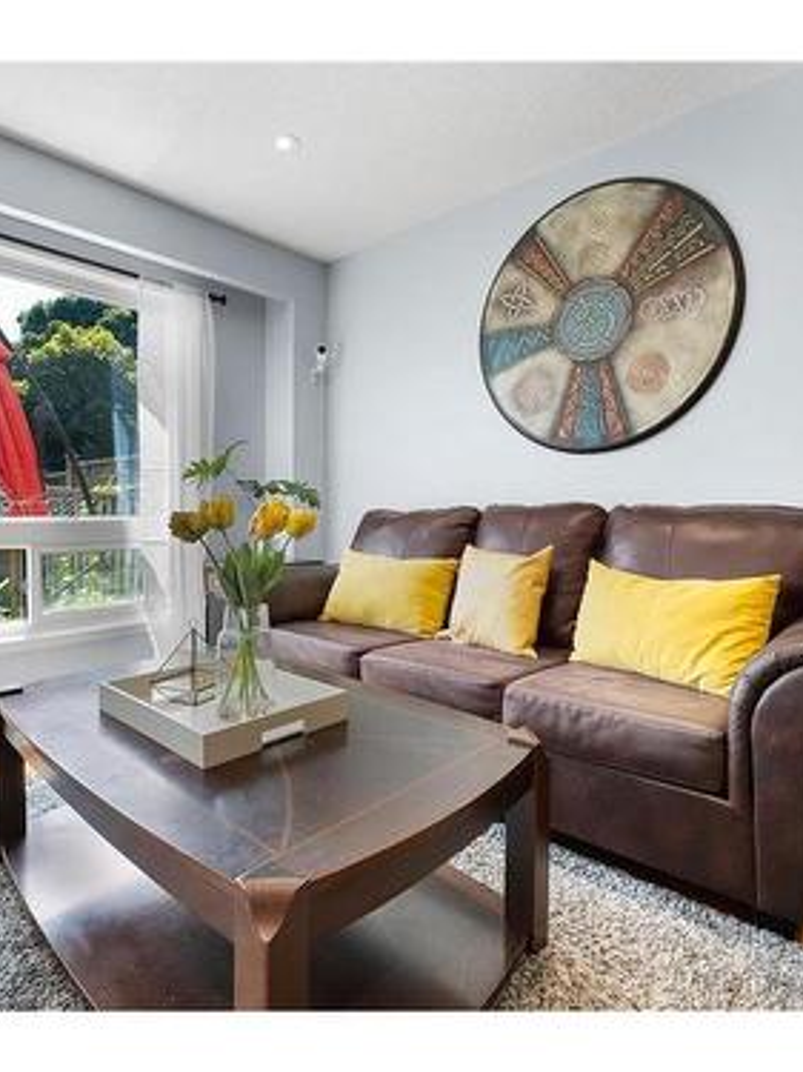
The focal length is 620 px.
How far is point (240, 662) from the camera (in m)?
1.27
